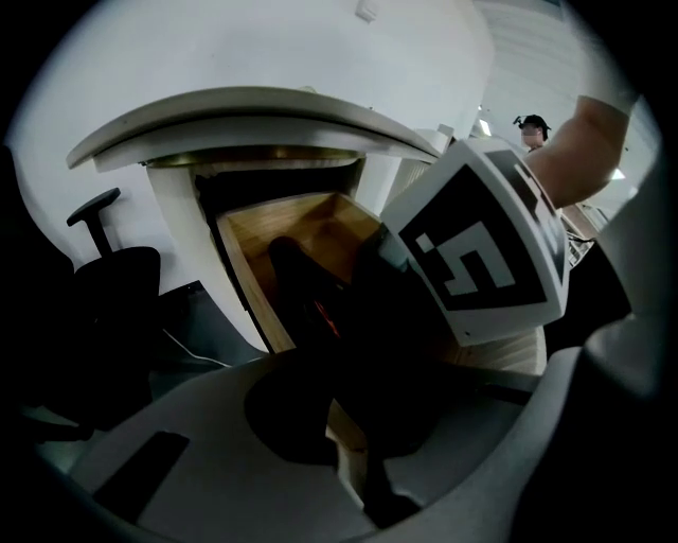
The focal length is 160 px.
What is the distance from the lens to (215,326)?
1.051 metres

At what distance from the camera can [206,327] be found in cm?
103.6

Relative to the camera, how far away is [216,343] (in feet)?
3.379

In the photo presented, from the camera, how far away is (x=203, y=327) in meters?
1.034

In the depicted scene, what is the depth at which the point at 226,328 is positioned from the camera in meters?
1.060

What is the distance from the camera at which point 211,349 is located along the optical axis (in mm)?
1015

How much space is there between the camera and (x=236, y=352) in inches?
40.98

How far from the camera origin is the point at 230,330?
1062 millimetres
